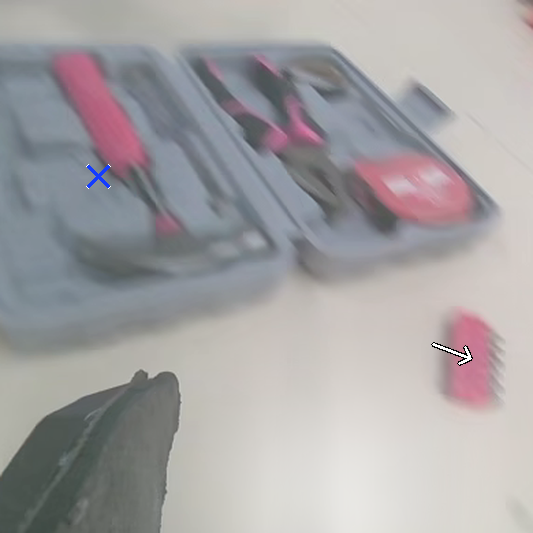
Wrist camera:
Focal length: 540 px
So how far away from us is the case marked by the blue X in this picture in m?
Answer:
0.252
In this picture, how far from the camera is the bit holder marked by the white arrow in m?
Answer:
0.229
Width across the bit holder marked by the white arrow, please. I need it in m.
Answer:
0.026
